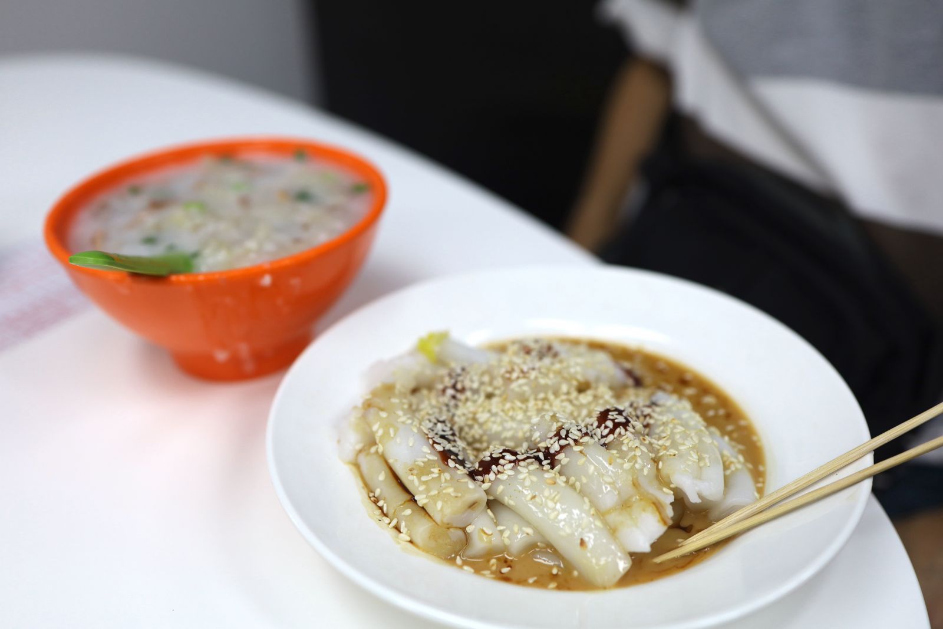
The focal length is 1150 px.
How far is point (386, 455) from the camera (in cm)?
45.6
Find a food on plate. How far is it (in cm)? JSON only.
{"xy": [548, 457], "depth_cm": 45.2}
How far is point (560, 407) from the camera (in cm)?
48.5
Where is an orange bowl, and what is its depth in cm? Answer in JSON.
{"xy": [234, 296], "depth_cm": 48.2}
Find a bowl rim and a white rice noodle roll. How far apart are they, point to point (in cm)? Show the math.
Bowl rim: pixel (187, 157), depth ≈ 59.5 cm
White rice noodle roll: pixel (562, 520), depth ≈ 42.9 cm
Gap in the image plane ≈ 24.1 cm
Depth gap = 59.5 − 42.9 = 16.6 cm
Total distance = √(gap in the image plane² + depth gap²) = √(24.1² + 16.6²) = 29.3 cm
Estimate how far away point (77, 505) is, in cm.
47.3
